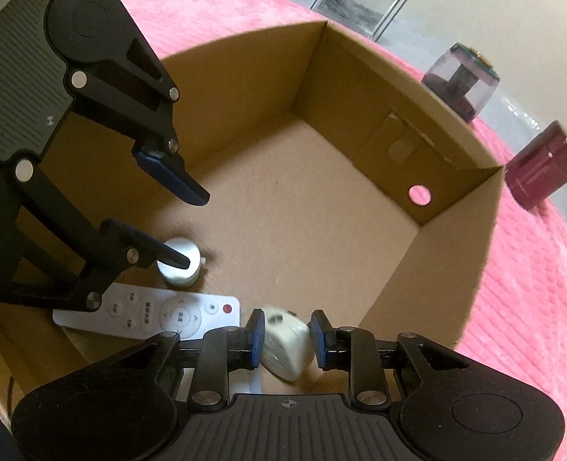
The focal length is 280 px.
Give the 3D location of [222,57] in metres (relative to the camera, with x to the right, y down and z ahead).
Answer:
(-0.044, -0.124, 0.171)

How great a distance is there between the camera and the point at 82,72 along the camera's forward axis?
2.94 inches

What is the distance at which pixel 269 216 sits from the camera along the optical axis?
25.0 centimetres

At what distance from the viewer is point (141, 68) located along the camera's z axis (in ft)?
0.34

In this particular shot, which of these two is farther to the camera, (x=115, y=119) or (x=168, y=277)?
(x=168, y=277)

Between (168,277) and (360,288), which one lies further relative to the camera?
(360,288)

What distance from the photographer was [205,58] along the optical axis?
160mm

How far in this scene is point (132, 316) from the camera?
0.564 feet

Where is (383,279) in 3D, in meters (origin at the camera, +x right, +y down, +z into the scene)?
(0.094, 0.046, 0.251)

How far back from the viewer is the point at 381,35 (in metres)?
0.62

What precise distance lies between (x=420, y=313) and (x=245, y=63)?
0.22 m

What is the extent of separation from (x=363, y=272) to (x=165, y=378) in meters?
0.21

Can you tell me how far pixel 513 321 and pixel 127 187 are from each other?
463 millimetres

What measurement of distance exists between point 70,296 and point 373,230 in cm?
25.7

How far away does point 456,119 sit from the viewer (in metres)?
0.19

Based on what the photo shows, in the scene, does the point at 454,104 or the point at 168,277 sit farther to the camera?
the point at 454,104

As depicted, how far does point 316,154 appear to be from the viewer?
0.971 ft

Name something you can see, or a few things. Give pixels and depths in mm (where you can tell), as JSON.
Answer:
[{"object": "white remote", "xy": [150, 314], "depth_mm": 177}, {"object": "box", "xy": [458, 146], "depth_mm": 204}, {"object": "pink textured cloth", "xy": [526, 289], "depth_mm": 306}, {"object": "white plug adapter", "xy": [286, 350], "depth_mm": 135}, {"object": "maroon canister", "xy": [545, 173]}, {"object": "clear purple chopper jar", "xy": [462, 82]}]
